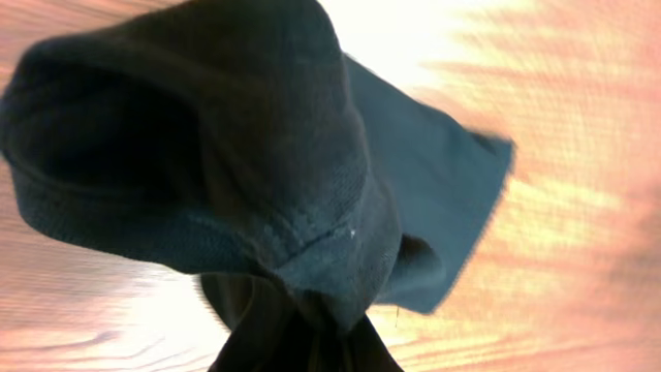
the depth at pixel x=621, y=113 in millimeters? 285 mm.
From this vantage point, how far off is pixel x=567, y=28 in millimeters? 246 mm.
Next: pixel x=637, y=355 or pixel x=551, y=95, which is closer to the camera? Pixel x=551, y=95.
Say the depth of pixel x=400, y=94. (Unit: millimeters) 223 mm.
